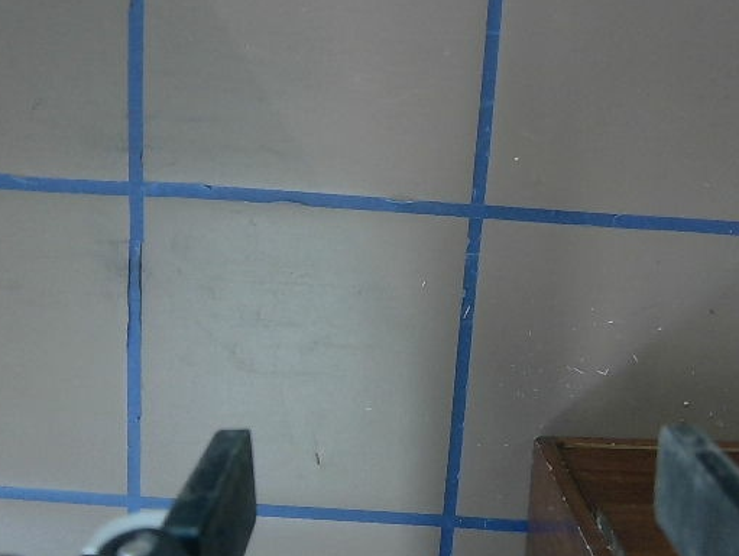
> quick q: the spot at pixel x=101, y=533 under 70 centimetres from the cam? Return a boolean.
True
> camera to the spot at pixel x=336, y=537 longer than camera to the spot at pixel x=687, y=78? Return a boolean.
True
> distance camera the spot at pixel x=733, y=319
Answer in cm. No need to be exact. Say it as you would aloud.
Forty-eight centimetres
> Any idea how far the spot at pixel x=101, y=533 is from the spot at pixel x=657, y=372 in cm? No need to be exact. Say it as you would aloud.
Forty-four centimetres
> Tell me the distance from the viewpoint to the spot at pixel x=454, y=372. Answer in cm. No need to be exact. Say it as you would aloud.
Forty-nine centimetres
> how far is it the spot at pixel x=454, y=372 to the spot at pixel x=733, y=319
Answer in cm. No need to be exact. Say it as you would aloud.
Twenty-one centimetres
> So how far away from us is the spot at pixel x=657, y=372 in this picture in cm? No need to be exact. Say it as you would aloud.
Forty-nine centimetres
